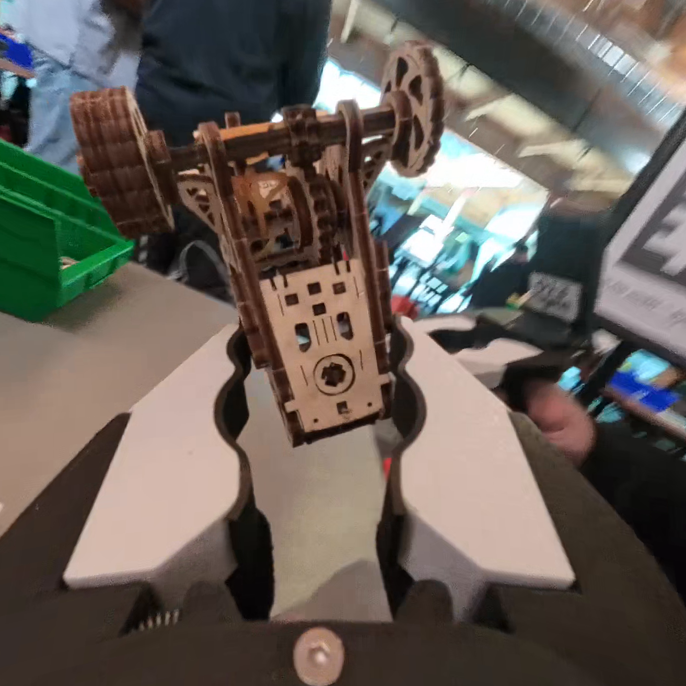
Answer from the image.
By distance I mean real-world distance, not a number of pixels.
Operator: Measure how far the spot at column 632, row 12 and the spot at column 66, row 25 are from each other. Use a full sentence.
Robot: The distance of the spot at column 632, row 12 from the spot at column 66, row 25 is about 4.24 meters.
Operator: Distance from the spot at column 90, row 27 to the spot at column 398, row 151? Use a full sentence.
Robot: The vector from the spot at column 398, row 151 to the spot at column 90, row 27 has a length of 1.63 meters.
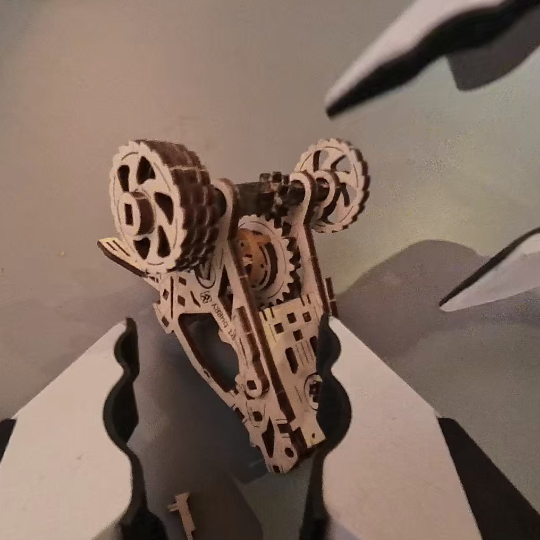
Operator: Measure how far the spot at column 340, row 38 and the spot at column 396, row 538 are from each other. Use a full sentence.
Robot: The distance of the spot at column 340, row 38 from the spot at column 396, row 538 is about 0.33 meters.
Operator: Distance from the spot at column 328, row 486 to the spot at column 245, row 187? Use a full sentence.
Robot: The vector from the spot at column 245, row 187 to the spot at column 328, row 486 has a length of 0.09 meters.
